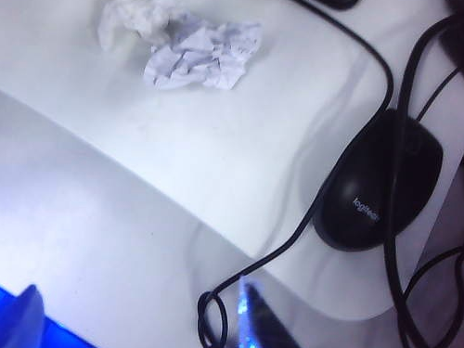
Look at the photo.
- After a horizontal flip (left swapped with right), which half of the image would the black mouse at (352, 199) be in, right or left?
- Left.
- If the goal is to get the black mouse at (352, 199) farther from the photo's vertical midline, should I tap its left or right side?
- Left.
